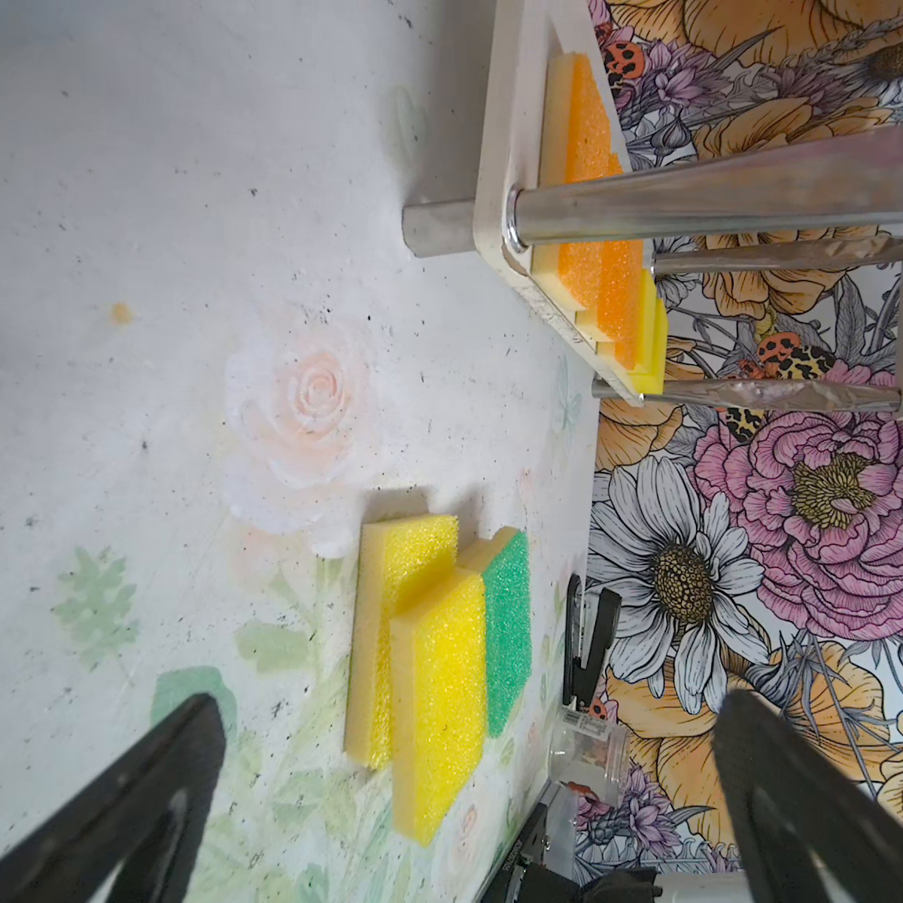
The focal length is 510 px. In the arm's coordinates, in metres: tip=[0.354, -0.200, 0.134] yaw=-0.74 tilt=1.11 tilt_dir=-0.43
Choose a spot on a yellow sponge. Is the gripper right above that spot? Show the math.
Yellow sponge: pixel (438, 634)
Spot straight below the gripper: (100, 576)
Error right in the picture ~ 0.122 m
Error up in the picture ~ -0.071 m
Picture right, in the arm's axes = (cos(yaw), sin(yaw)) = (cos(-0.74), sin(-0.74)) = (0.738, -0.674)
Picture up, in the arm's axes = (-sin(yaw), cos(yaw)) = (0.674, 0.738)
Move = error right * picture right + error up * picture up = 0.122 * (0.738, -0.674) + (-0.071) * (0.674, 0.738) = (0.042, -0.135) m
New position = tip + move = (0.354, -0.200) + (0.042, -0.135) = (0.396, -0.335) m
Distance to move = sqrt(0.042**2 + (-0.135)**2) = 0.141 m
Lined up (within 0.02 m)? 0.141 >= 0.02, so no
